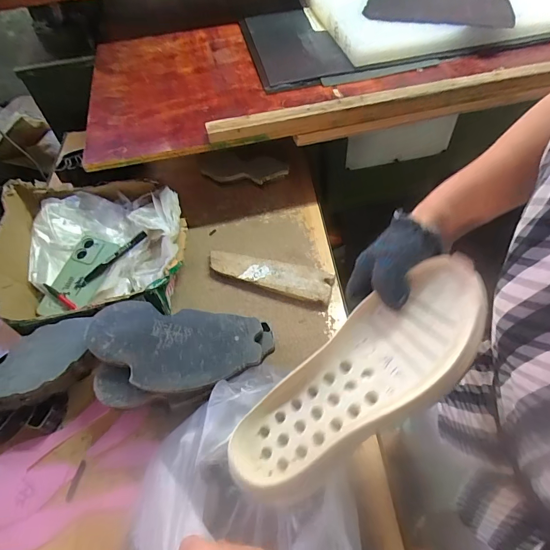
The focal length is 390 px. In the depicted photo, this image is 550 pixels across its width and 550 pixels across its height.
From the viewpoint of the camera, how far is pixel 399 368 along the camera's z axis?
0.34 m

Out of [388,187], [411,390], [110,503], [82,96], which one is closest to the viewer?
[411,390]

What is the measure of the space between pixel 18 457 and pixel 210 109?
669 millimetres

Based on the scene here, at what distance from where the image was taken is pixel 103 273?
2.257ft

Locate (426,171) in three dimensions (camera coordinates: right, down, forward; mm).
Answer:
(611, -418, 1564)

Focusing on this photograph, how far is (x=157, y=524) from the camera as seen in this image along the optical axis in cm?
38.7

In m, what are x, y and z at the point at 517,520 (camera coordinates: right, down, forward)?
(0.225, 0.227, 0.360)

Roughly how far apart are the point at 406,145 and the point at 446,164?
0.21 m

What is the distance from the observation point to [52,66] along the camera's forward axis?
1.01 m

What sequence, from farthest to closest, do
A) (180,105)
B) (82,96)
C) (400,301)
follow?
(82,96), (180,105), (400,301)

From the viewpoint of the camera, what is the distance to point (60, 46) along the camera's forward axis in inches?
44.20

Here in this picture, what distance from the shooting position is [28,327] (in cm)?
58.9

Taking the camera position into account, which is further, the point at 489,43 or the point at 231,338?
the point at 489,43

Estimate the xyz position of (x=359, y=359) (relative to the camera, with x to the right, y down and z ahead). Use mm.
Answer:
(77, 77, 353)

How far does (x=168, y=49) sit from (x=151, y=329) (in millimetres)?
780

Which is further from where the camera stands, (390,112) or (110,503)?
(390,112)

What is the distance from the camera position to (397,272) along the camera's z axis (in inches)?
13.83

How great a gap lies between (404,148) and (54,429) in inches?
56.53

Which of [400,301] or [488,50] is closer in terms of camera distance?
[400,301]

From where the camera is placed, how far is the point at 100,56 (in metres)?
0.99

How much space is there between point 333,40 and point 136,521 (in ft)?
3.19

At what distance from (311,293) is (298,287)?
26mm

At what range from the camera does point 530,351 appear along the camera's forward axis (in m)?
0.23
